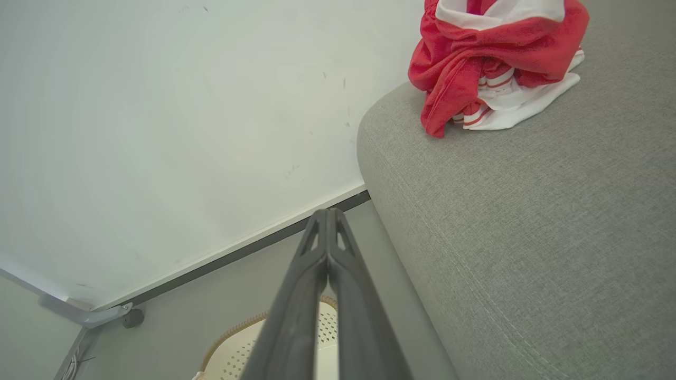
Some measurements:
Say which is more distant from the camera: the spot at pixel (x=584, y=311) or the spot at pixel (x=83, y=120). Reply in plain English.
The spot at pixel (x=83, y=120) sits farther back.
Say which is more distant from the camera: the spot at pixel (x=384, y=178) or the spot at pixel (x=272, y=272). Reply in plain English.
The spot at pixel (x=272, y=272) sits farther back.
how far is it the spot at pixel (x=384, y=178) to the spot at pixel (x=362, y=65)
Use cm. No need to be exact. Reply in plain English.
It's about 34 cm.
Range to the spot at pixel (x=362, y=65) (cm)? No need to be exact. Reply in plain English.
Close to 56 cm.
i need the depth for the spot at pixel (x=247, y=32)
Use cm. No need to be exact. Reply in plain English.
49 cm, roughly.
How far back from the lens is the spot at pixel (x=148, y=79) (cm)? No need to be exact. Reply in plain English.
52 cm from the camera.
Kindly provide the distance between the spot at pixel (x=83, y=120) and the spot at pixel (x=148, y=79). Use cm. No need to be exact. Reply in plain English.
Straight line: 19 cm.
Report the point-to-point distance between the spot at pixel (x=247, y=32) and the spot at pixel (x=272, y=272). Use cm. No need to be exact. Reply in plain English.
Estimated: 61 cm.
